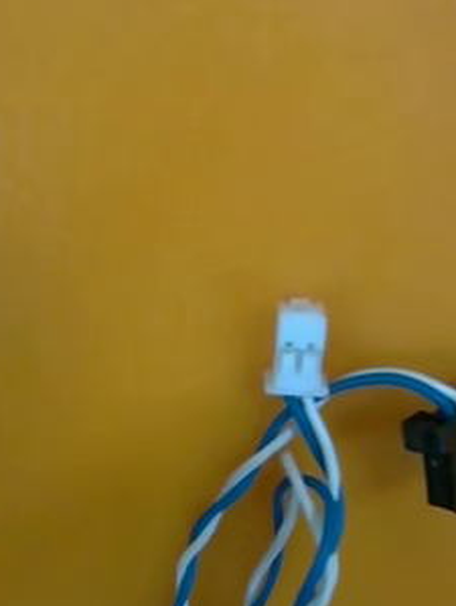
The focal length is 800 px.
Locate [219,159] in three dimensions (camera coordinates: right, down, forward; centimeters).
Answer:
(-0.1, -1.3, 7.6)

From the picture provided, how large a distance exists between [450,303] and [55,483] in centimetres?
4.5

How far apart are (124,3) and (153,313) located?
1.14 inches

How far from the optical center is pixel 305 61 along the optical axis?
74 mm

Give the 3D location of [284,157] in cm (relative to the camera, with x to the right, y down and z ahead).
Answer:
(0.5, -1.3, 7.7)

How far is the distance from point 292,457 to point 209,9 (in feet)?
0.146

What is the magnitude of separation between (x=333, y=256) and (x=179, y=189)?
1.6cm

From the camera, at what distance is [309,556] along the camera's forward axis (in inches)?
3.55

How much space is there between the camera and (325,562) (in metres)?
0.087

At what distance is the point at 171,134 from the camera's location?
0.075m

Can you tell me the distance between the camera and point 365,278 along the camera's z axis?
0.081m

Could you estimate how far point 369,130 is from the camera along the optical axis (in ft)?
0.252

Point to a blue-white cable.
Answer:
(262, 600)

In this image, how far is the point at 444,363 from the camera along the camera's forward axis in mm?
85

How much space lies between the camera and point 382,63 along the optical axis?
0.075 meters
